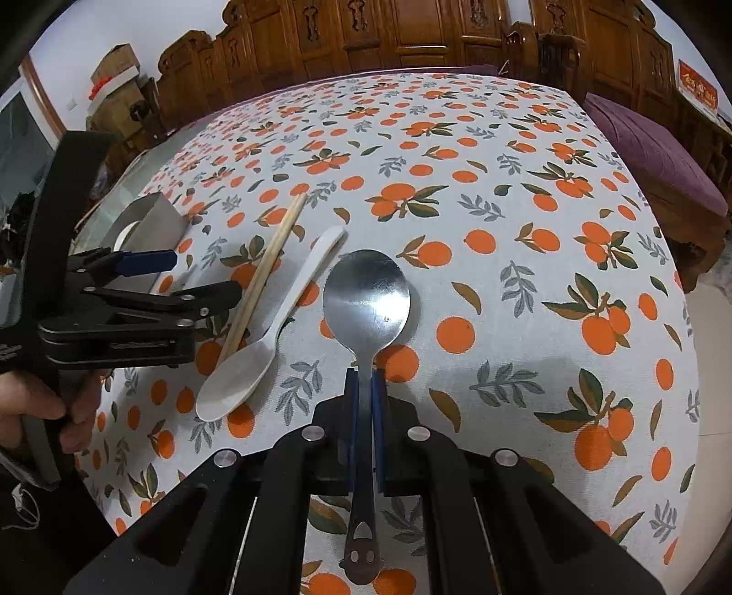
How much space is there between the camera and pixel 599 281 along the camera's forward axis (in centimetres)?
13.7

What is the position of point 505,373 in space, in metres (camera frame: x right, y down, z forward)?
(0.072, 0.033, 0.129)

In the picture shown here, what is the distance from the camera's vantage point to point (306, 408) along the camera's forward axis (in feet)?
0.468

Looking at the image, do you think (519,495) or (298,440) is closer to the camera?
(519,495)

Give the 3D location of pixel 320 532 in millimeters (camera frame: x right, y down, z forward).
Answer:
(-22, 111, 106)

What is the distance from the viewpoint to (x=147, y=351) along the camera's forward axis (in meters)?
0.111

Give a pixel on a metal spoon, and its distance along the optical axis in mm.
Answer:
(366, 293), 138 mm

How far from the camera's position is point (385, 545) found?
98 mm

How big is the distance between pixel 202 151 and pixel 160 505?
1.919 feet

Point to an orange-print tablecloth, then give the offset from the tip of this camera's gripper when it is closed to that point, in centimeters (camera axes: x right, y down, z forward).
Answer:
(503, 228), offset (9.6, -9.3, 4.5)

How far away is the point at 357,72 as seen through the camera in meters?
0.881

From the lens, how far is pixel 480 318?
5.77 inches

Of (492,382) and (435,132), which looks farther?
(435,132)

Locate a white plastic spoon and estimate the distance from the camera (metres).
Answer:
[270,338], 0.166 metres

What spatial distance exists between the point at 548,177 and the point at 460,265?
142 millimetres

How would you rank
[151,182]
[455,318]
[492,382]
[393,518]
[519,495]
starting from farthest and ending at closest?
[151,182]
[455,318]
[492,382]
[393,518]
[519,495]

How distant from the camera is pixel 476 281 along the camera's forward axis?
159 millimetres

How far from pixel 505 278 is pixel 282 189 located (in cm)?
21.7

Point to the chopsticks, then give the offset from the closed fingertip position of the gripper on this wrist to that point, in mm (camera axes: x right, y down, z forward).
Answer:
(262,268), offset (-76, -66, 68)

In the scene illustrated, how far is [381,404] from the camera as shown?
9.4 centimetres

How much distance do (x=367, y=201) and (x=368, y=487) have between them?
19.8cm
